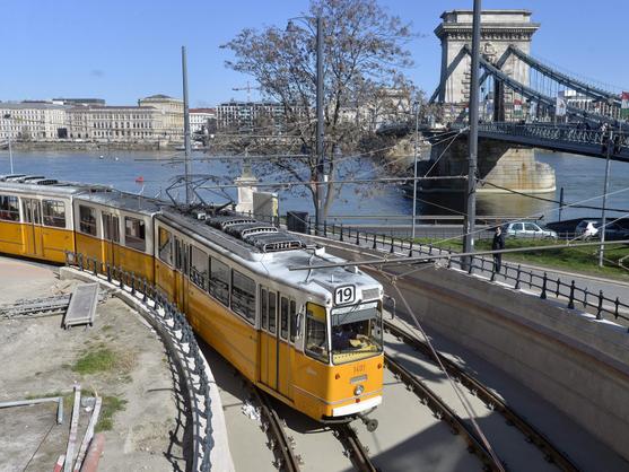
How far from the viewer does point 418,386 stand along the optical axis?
12.8m

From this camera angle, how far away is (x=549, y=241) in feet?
82.0

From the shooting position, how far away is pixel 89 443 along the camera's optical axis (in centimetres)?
812

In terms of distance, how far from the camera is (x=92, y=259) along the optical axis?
1748cm

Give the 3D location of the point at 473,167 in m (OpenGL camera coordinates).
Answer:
(3.40, 1.46, -13.61)

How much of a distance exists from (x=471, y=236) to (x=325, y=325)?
265 inches

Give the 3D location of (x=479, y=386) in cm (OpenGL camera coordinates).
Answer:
(333, -305, -1288)

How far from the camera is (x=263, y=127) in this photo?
26.8m

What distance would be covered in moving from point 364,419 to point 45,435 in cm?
506

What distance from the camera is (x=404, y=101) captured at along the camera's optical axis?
92.0 ft

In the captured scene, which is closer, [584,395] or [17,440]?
[17,440]

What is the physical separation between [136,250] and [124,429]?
8.08 m

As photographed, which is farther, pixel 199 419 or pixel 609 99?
pixel 609 99

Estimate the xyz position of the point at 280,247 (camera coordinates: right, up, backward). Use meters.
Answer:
(-0.58, -0.20, -11.07)

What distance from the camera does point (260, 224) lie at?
12832 mm

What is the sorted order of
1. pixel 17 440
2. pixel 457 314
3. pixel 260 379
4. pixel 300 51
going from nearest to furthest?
pixel 17 440 → pixel 260 379 → pixel 457 314 → pixel 300 51

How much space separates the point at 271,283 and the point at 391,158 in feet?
64.4

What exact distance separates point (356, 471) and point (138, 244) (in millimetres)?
8610

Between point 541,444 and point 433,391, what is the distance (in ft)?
8.72

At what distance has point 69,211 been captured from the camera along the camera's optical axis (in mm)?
19076

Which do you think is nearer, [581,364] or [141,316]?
[581,364]

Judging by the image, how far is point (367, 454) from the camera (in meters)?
10.3

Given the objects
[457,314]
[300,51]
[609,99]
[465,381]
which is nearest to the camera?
[465,381]
